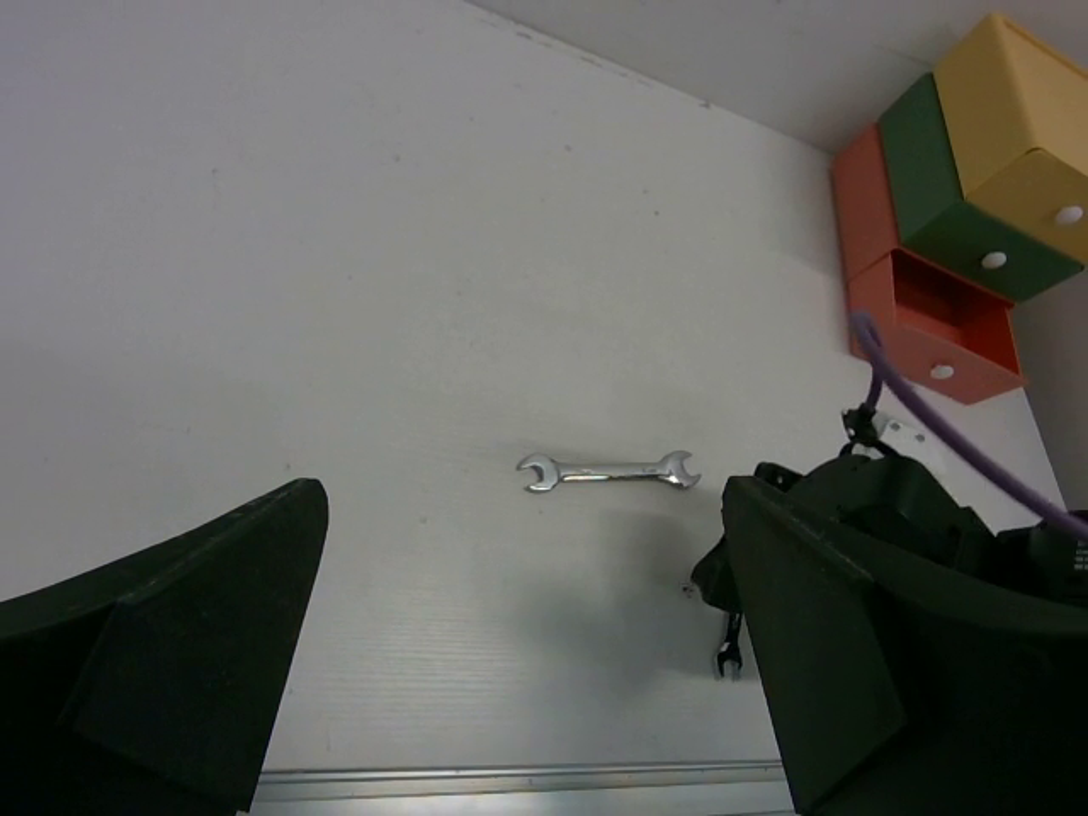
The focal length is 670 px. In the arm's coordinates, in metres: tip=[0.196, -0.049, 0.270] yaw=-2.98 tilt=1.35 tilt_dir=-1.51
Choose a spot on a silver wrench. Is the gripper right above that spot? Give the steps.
Silver wrench: pixel (670, 471)
Where the gripper would land: (353, 639)
Error right in the image ≈ 0.226 m
Error up in the image ≈ 0.134 m
Image right, in the arm's axes = (cos(yaw), sin(yaw)) = (cos(-2.98), sin(-2.98)) = (-0.987, -0.161)
Image up, in the arm's axes = (-sin(yaw), cos(yaw)) = (0.161, -0.987)
Move = error right × image right + error up × image up = 0.226 × (-0.987, -0.161) + 0.134 × (0.161, -0.987) = (-0.201, -0.169) m
Goal = tip + move = (0.196, -0.049) + (-0.201, -0.169) = (-0.005, -0.218) m
Distance to move = √((-0.201)² + (-0.169)²) = 0.263 m
Lined up (within 0.02 m)? 0.263 ≥ 0.02, so no
